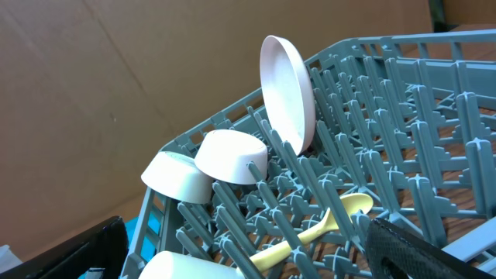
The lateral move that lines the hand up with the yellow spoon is 11 cm right.
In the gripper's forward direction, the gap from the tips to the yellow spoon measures 14 cm.
